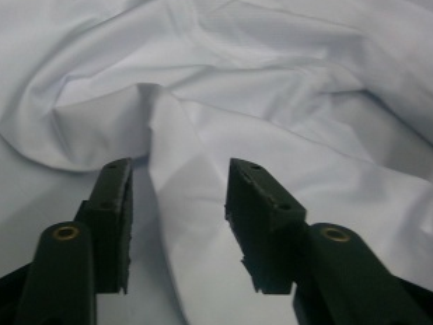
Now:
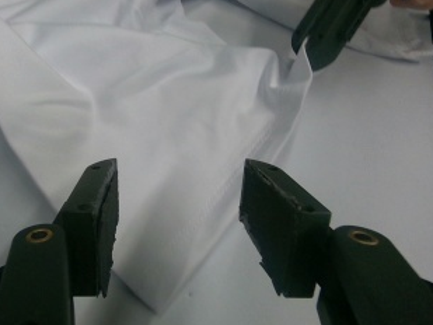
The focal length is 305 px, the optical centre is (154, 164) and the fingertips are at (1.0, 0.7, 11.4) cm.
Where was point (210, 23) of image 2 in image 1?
[356, 127]
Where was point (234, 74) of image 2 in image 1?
[380, 203]
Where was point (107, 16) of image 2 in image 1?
[261, 105]
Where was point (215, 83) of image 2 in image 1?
[355, 207]
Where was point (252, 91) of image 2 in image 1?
[394, 228]
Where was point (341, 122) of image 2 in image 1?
out of view
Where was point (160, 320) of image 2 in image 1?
out of view
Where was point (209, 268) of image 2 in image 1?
out of view
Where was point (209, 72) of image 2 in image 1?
[349, 189]
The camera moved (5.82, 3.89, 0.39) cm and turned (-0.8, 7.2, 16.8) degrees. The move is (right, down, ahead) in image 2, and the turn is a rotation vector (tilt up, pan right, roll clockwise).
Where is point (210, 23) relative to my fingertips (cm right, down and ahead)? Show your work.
Same point in image 1: (356, 127)
Lens distortion: small
Without the rotation = (356, 127) rotated by (0.8, -7.2, -16.8) degrees = (288, 78)
Shift in x = 288 − 210 = 78 px
Pixels from centre = 288 − 154 = 134 px
Depth = (focal length × move right − pixels from centre × move ahead) / shift = (305 × 5.82 − 134 × 0.39) / 78 = (1775.1 − 52.26) / 78 = 1722.84 / 78 = 22.1 cm
Right of the camera = (x − centre x) × depth / focal length = (210 − 154) × 22.1 / 305 = 4.1 cm
Down from the camera = (y − centre y) × depth / focal length = (23 − 164) × 22.1 / 305 = -10.2 cm
Offset = (right, down, depth) − fingertips = (4.1, -10.2, 22.1) − (1.0, 0.7, 11.4) = (3.1, -10.9, 10.7) cm
Between the fingers? no
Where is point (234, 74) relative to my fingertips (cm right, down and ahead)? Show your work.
Same point in image 1: (380, 203)
Lens distortion: small
Without the rotation = (380, 203) rotated by (0.8, -7.2, -16.8) degrees = (327, 139)
Shift in x = 327 − 234 = 93 px
Pixels from centre = 327 − 154 = 173 px
Depth = (focal length × move right − pixels from centre × move ahead) / shift = (305 × 5.82 − 173 × 0.39) / 93 = (1775.1 − 67.47) / 93 = 1707.63 / 93 = 18.4 cm
Right of the camera = (x − centre x) × depth / focal length = (234 − 154) × 18.4 / 305 = 4.8 cm
Down from the camera = (y − centre y) × depth / focal length = (74 − 164) × 18.4 / 305 = -5.4 cm
Offset = (right, down, depth) − fingertips = (4.8, -5.4, 18.4) − (1.0, 0.7, 11.4) = (3.8, -6.1, 7.0) cm
Between the fingers? no
